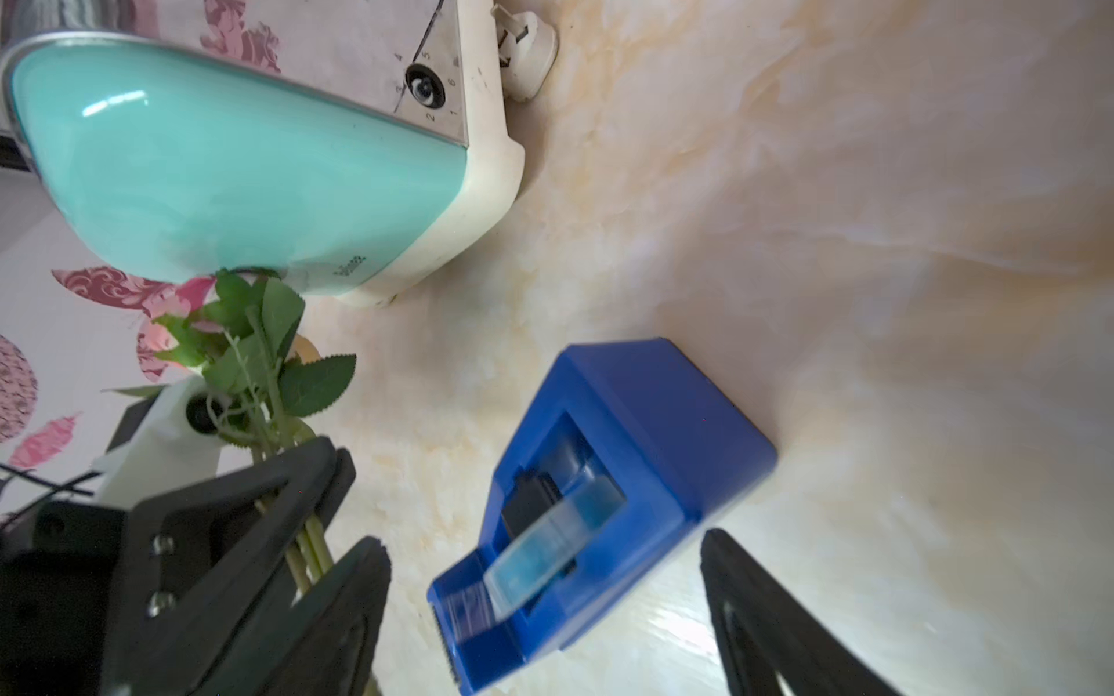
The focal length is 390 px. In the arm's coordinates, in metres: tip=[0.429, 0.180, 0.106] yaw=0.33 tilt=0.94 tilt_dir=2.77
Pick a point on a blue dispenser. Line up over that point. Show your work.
Blue dispenser: at (632, 424)
Going straight down, the gripper lands at: (610, 528)
Error right in the image ≈ 0.007 m
Error up in the image ≈ 0.028 m
Image right, in the arm's axes = (cos(yaw), sin(yaw)) = (cos(0.33), sin(0.33)) = (0.946, 0.324)
Image up, in the arm's axes = (-sin(yaw), cos(yaw)) = (-0.324, 0.946)
Move = error right * image right + error up * image up = 0.007 * (0.946, 0.324) + 0.028 * (-0.324, 0.946) = (-0.002, 0.029) m
Goal = tip + move = (0.429, 0.180) + (-0.002, 0.029) = (0.427, 0.209) m
Length of the move = sqrt((-0.002)^2 + 0.029^2) = 0.029 m
Lined up before moving (within 0.02 m)? 0.029 >= 0.02, so no
